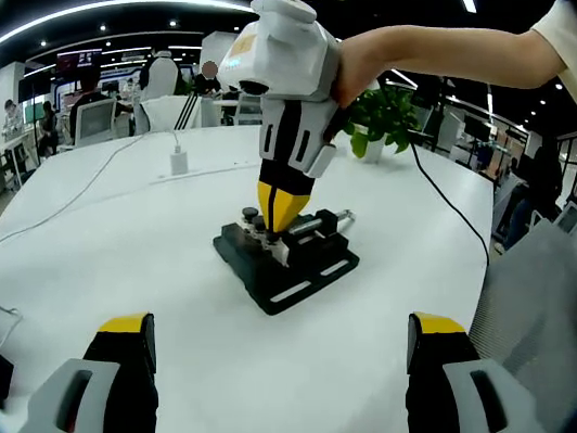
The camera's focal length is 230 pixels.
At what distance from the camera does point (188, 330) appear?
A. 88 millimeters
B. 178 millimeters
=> B.
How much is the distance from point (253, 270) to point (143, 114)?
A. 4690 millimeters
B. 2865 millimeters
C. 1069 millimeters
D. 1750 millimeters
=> C.
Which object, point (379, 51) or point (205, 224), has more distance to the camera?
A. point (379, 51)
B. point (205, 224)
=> B.
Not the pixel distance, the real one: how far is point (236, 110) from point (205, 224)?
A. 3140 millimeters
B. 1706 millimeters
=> A.
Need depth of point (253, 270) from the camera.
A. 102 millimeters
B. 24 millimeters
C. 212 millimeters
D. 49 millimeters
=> C.
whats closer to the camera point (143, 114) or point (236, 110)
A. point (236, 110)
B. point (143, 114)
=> B.
